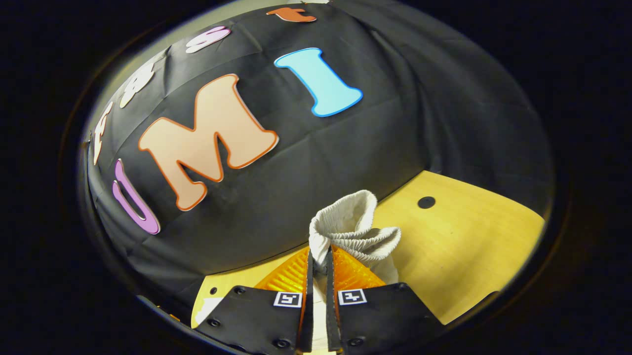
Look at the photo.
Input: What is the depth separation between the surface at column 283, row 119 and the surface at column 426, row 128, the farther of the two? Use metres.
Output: 0.086 m
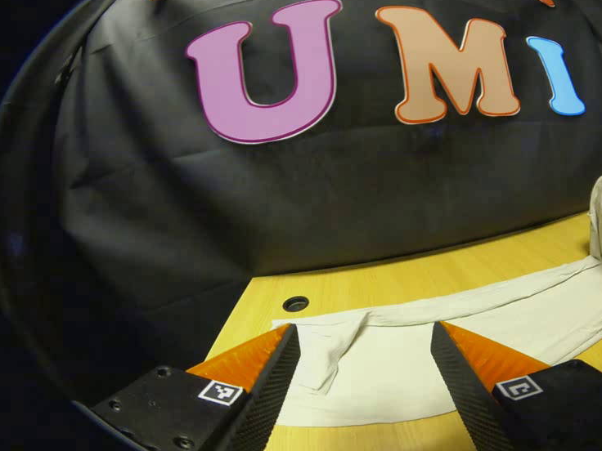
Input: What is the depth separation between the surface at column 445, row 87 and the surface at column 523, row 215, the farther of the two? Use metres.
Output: 0.096 m
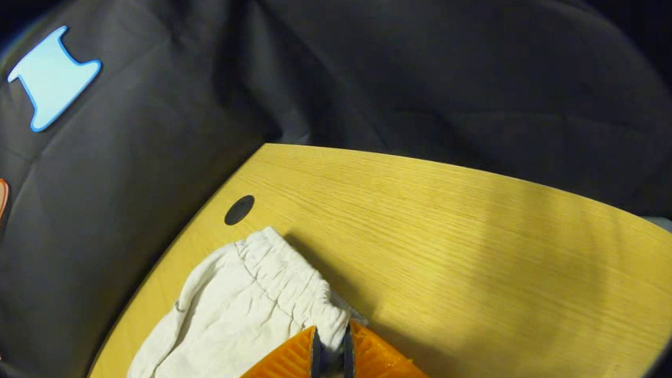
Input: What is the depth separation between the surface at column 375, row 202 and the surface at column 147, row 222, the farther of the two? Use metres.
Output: 0.148 m
